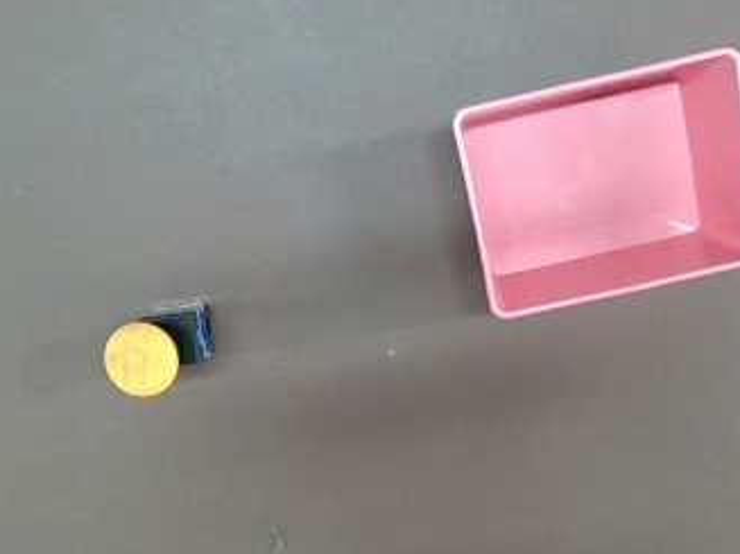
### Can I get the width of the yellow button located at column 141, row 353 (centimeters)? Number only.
3.7

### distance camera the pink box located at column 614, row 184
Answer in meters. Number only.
0.505

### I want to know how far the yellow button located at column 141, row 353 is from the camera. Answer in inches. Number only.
17.5

